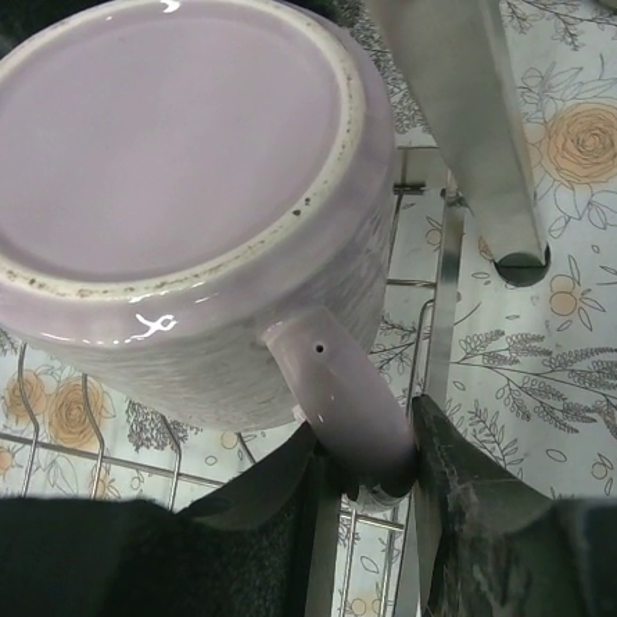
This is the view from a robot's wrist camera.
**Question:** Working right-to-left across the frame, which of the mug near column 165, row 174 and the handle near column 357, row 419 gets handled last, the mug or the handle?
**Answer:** The mug.

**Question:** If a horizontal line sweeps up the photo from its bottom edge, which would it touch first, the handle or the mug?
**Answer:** The handle.

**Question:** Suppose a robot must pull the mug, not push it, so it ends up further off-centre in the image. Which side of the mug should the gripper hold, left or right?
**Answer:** Left.

